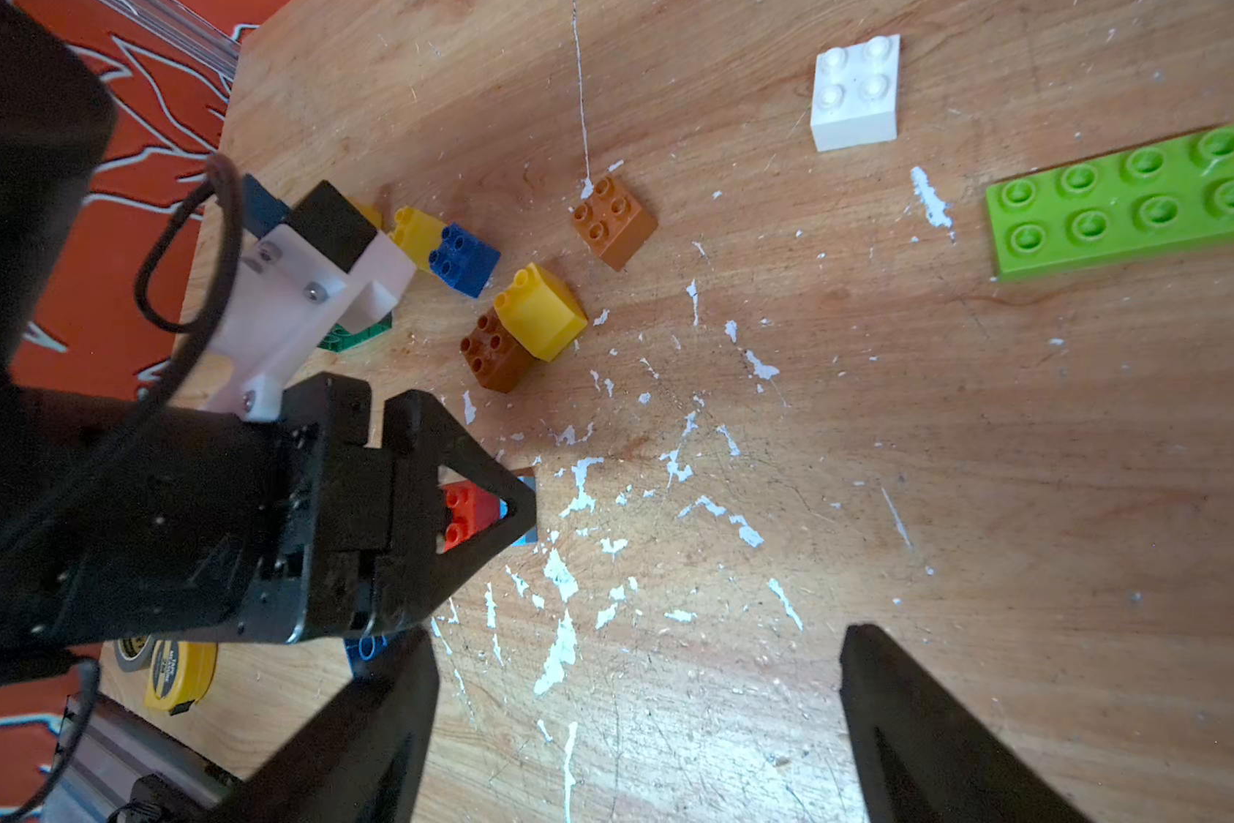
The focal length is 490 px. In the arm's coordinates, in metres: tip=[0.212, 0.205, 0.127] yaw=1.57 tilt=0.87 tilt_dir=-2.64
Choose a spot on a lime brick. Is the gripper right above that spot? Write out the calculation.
Lime brick: pixel (1166, 196)
Spot straight below the gripper: (786, 587)
Error right in the image ~ 0.126 m
Error up in the image ~ 0.112 m
Image right, in the arm's axes = (cos(yaw), sin(yaw)) = (cos(1.57), sin(1.57)) = (0.001, 1.000)
Image up, in the arm's axes = (-sin(yaw), cos(yaw)) = (-1.000, 0.001)
Move = error right * image right + error up * image up = 0.126 * (0.001, 1.000) + 0.112 * (-1.000, 0.001) = (-0.112, 0.126) m
Goal = tip + move = (0.212, 0.205) + (-0.112, 0.126) = (0.100, 0.331) m
Length of the move = sqrt((-0.112)**2 + 0.126**2) = 0.169 m
Lined up (within 0.02 m)? 0.169 >= 0.02, so no
